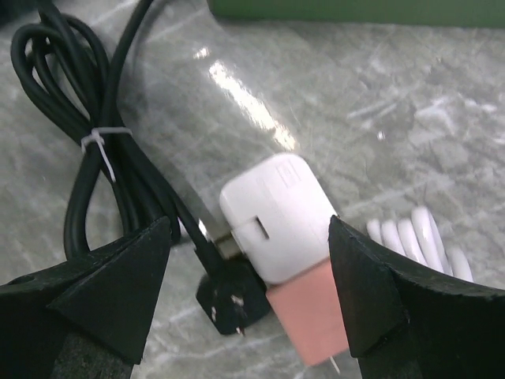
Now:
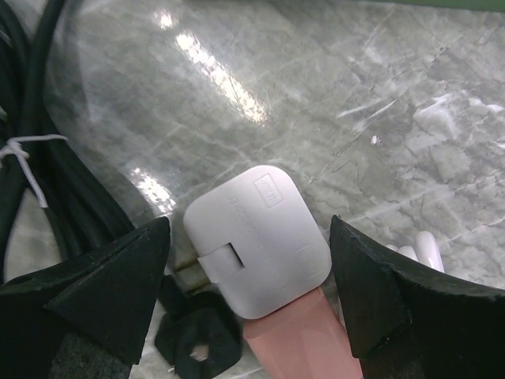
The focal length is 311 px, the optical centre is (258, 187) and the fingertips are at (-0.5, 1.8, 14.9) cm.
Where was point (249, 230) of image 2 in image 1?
[273, 208]
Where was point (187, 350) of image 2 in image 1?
[223, 304]
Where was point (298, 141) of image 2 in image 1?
[314, 137]
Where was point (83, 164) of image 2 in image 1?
[143, 153]
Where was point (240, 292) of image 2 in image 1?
[265, 259]
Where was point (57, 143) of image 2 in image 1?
[125, 136]
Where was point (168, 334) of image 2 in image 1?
[207, 290]
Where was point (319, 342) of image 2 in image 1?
[331, 302]
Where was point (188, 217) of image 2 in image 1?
[223, 198]
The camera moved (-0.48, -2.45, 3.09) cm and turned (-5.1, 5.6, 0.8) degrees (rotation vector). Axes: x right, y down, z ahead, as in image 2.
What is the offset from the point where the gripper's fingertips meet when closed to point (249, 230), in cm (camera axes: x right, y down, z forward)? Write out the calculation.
Match in image 1: (273, 208)
Lens distortion: small
Without the rotation = (273, 208) rotated by (5.1, -5.6, -0.8) degrees = (243, 180)
Disparity in y = 180 − 230 = -50 px
Pixels from centre = 180 − 187 = -7 px
Depth = (focal length × move down − pixels from centre × move ahead) / disparity = (311 × (-2.45) − (-7) × 3.09) / (-50) = (-761.95 − (-21.63)) / (-50) = -740.32 / (-50) = 14.8 cm
Right of the camera = (x − centre x) × depth / focal length = (249 − 258) × 14.8 / 311 = -0.4 cm
Down from the camera = (y − centre y) × depth / focal length = (230 − 187) × 14.8 / 311 = 2.0 cm
From the fingertips = (right, down, depth) − fingertips = (-0.4, 2.0, 14.8) − (-0.5, 1.8, 14.9) = (0.1, 0.2, -0.1) cm
Between the fingers? yes
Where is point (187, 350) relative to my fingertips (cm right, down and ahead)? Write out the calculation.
Match in image 1: (223, 304)
Lens distortion: small
Without the rotation = (223, 304) rotated by (5.1, -5.6, -0.8) degrees = (195, 276)
Disparity in y = 276 − 350 = -74 px
Pixels from centre = 276 − 187 = 89 px
Depth = (focal length × move down − pixels from centre × move ahead) / disparity = (311 × (-2.45) − 89 × 3.09) / (-74) = (-761.95 − 275.01) / (-74) = -1036.96 / (-74) = 14.0 cm
Right of the camera = (x − centre x) × depth / focal length = (187 − 258) × 14.0 / 311 = -3.2 cm
Down from the camera = (y − centre y) × depth / focal length = (350 − 187) × 14.0 / 311 = 7.3 cm
From the fingertips = (right, down, depth) − fingertips = (-3.2, 7.3, 14.0) − (-0.5, 1.8, 14.9) = (-2.7, 5.5, -0.9) cm
Between the fingers? no
